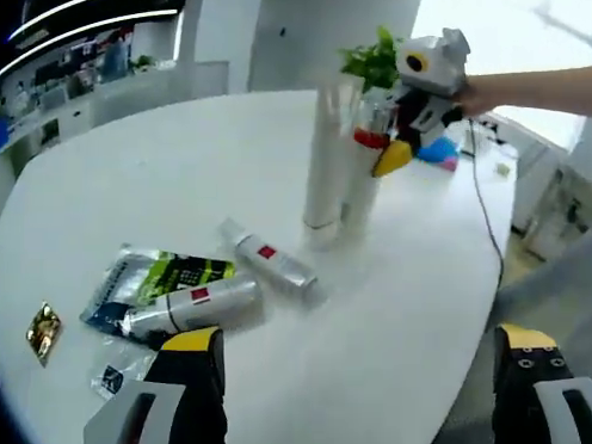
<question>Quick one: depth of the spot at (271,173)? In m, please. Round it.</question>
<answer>Its depth is about 0.43 m.</answer>
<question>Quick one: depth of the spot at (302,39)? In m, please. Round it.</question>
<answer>Its depth is about 2.35 m.</answer>
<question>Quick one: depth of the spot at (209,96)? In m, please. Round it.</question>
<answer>Its depth is about 1.65 m.</answer>
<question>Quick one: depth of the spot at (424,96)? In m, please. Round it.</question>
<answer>Its depth is about 0.25 m.</answer>
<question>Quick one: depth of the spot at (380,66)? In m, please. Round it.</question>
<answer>Its depth is about 0.76 m.</answer>
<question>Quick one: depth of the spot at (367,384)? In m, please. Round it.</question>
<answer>Its depth is about 0.16 m.</answer>
